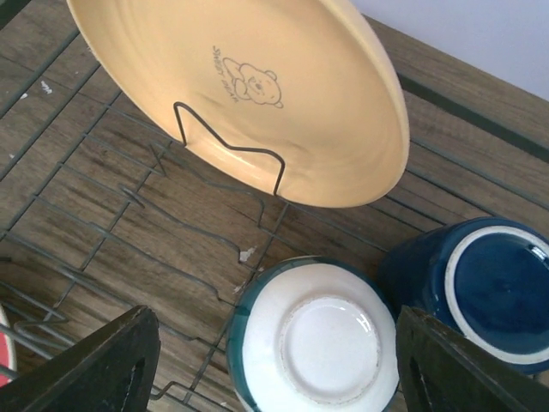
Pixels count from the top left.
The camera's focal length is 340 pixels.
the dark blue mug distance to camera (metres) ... 0.18
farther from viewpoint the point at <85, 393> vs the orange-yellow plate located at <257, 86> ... orange-yellow plate located at <257, 86>
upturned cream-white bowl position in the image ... <322, 343>
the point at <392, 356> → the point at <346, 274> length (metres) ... 0.05
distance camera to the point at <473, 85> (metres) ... 0.35
